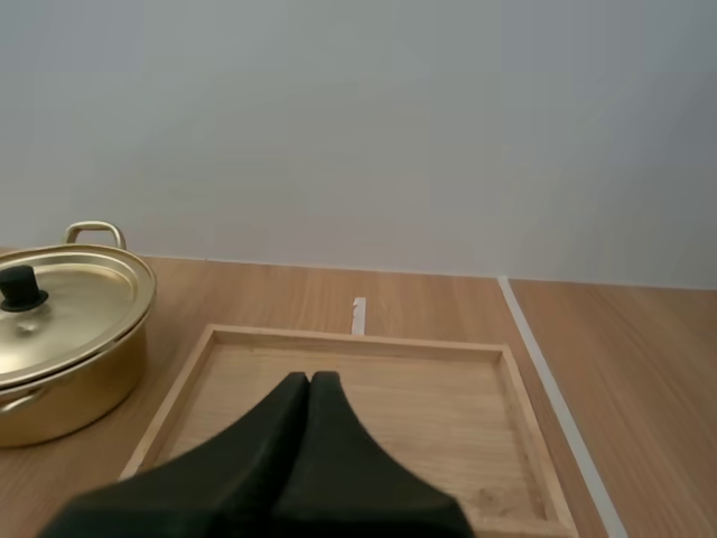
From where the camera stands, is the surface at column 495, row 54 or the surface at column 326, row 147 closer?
the surface at column 495, row 54

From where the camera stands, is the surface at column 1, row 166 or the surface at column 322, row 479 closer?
the surface at column 322, row 479

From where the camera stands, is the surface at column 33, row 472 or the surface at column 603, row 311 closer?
the surface at column 33, row 472

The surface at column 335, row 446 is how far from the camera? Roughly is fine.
7 cm

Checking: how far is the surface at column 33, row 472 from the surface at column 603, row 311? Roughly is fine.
51 cm

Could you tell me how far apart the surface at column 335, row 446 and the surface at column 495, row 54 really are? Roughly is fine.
39 cm

